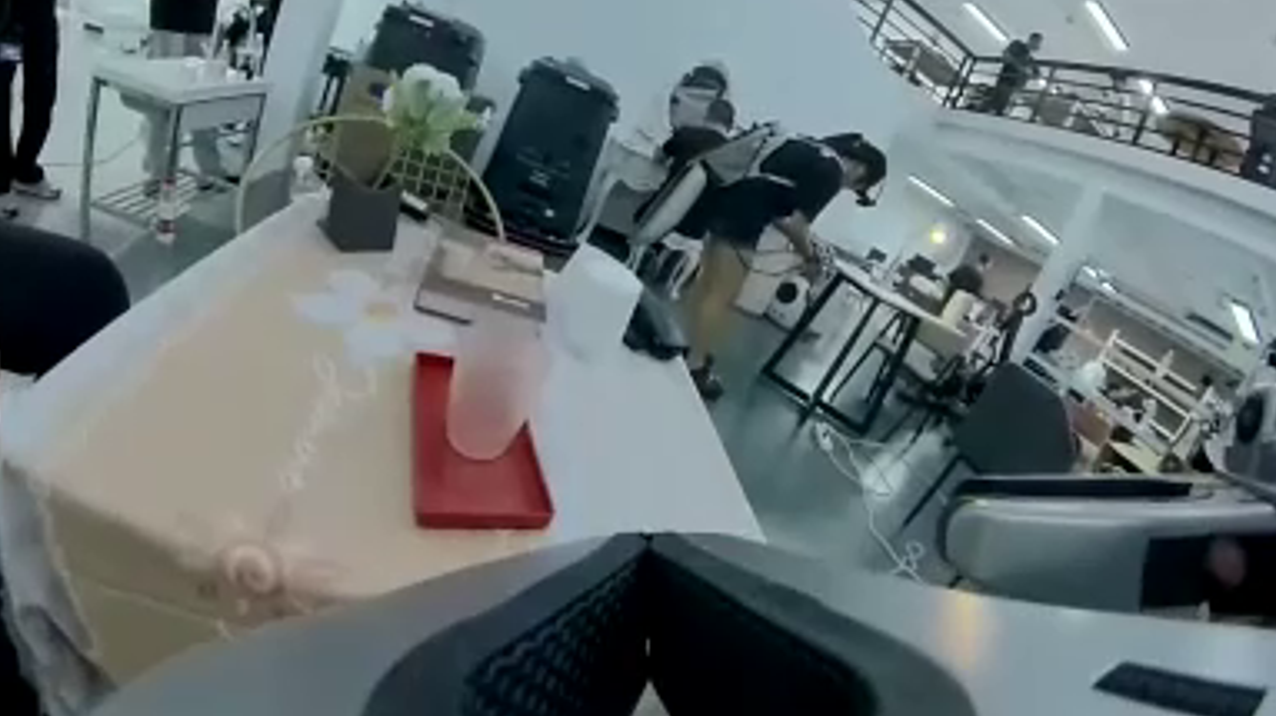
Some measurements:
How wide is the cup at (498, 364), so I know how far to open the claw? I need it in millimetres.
69 mm
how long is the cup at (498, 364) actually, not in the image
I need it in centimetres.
11.7 cm
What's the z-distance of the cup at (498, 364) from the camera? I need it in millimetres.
386 mm
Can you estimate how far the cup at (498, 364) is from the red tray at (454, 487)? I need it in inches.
4.0 in
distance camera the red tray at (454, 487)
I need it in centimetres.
35.9 cm
